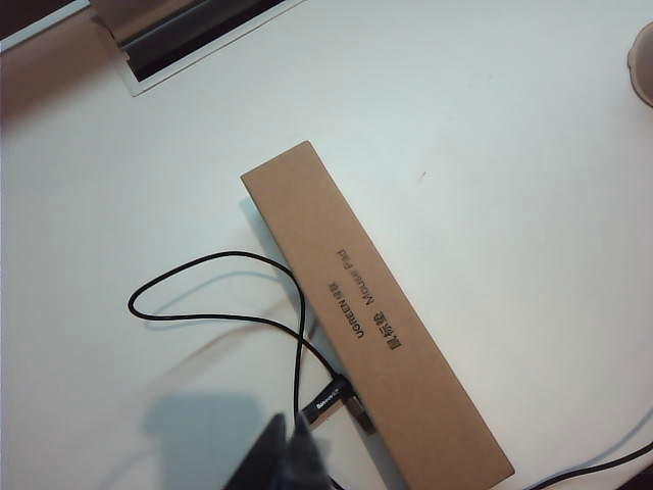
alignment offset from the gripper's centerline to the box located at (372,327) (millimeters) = 35 right / 136 down
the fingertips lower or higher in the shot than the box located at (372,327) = lower
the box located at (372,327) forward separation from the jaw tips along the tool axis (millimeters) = 202
